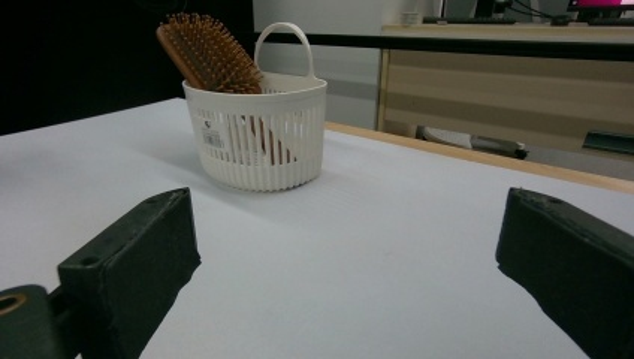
Checking: how far is the spot at (441, 344) from my camera right now?
Options: 17.9cm | 10.6cm
=> 17.9cm
The spot at (66, 126) or the spot at (452, 272), farther from camera?
Options: the spot at (66, 126) | the spot at (452, 272)
=> the spot at (66, 126)
Which has the larger distance to the camera, the spot at (453, 292) or the spot at (509, 109)?
Options: the spot at (453, 292) | the spot at (509, 109)
=> the spot at (509, 109)
What's the range from the camera to the spot at (310, 344)?
Options: 17.9cm | 10.4cm | 31.0cm
=> 17.9cm
What's the range from the camera to the spot at (204, 335)?
Options: 7.4cm | 11.7cm | 18.5cm
=> 18.5cm
